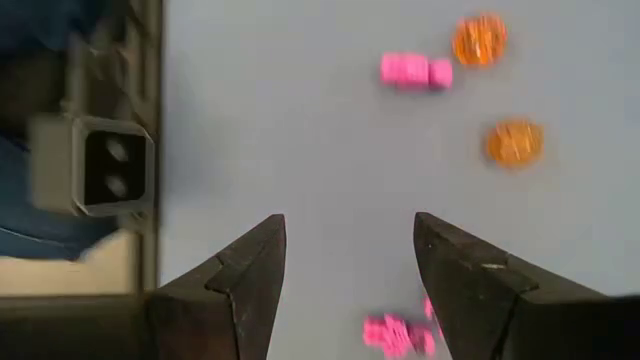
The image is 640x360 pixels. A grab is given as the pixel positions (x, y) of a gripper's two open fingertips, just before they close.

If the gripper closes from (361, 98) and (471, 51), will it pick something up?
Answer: No

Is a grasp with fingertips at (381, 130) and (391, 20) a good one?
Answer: Yes

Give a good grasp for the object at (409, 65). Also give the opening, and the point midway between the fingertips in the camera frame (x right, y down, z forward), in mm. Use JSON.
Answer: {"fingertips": [[412, 109], [415, 42]], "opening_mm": 34, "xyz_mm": [49, -52, 164]}

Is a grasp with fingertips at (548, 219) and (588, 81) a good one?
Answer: No

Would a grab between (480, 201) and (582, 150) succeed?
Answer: No

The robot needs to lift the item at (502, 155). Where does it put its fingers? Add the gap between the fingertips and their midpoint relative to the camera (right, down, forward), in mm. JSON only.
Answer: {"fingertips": [[501, 102], [516, 188]], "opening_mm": 43, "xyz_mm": [93, -16, 158]}

